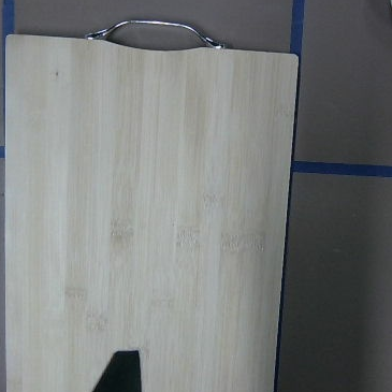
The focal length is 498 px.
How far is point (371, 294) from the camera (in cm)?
45.2
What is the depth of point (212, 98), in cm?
41.7
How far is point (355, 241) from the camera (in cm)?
44.5
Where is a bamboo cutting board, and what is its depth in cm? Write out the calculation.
Pixel: (145, 228)
Opposite edges: (5, 236), (283, 251)
Span in the image = sqrt((283 - 5)^2 + (251 - 236)^2) = 278 px
Real span: about 24.3 cm
Distance from the camera = focal length * real span / span in the image = 498 * 24.3 / 278 = 43.5 cm
